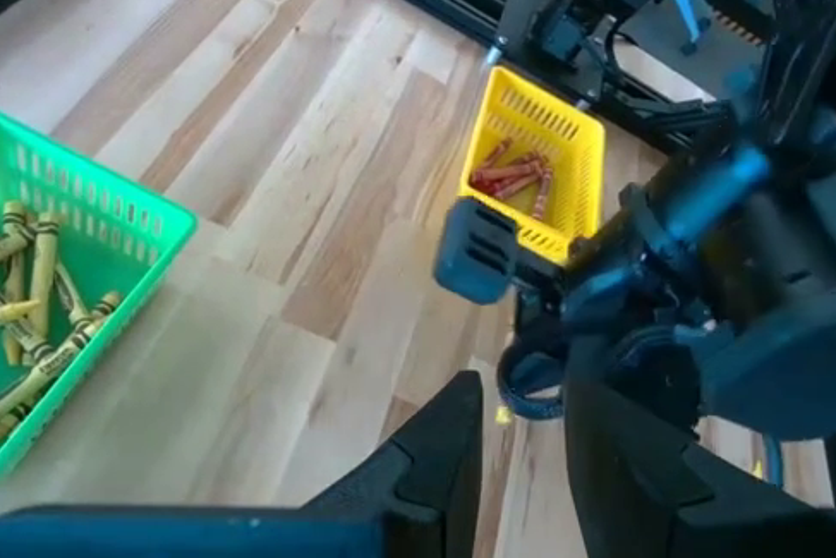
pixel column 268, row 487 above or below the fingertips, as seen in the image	below
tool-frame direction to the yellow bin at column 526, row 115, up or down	up
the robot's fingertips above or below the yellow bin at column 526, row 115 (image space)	below
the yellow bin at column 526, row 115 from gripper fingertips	427 mm
